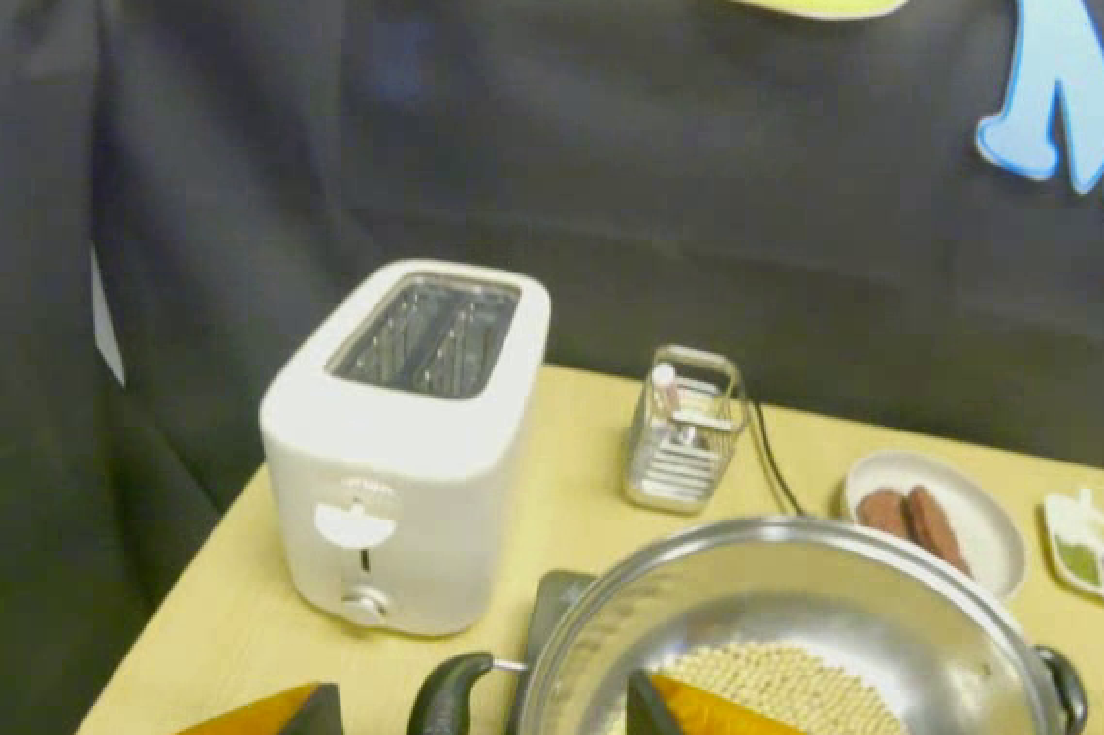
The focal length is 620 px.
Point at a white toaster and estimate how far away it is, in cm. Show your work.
Position in the image: (402, 460)
Edges: (260, 415), (519, 466)
Span in the image = √((519 - 260)² + (466 - 415)²) = 264 px
Actual span ≈ 12.8 cm
Distance from the camera = focal length · actual span / span in the image = 620 · 12.8 / 264 = 30.1 cm
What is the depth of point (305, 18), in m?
0.49
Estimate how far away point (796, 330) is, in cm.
62.4
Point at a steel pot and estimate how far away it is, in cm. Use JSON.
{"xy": [808, 602], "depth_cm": 29.7}
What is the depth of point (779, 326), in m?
0.63
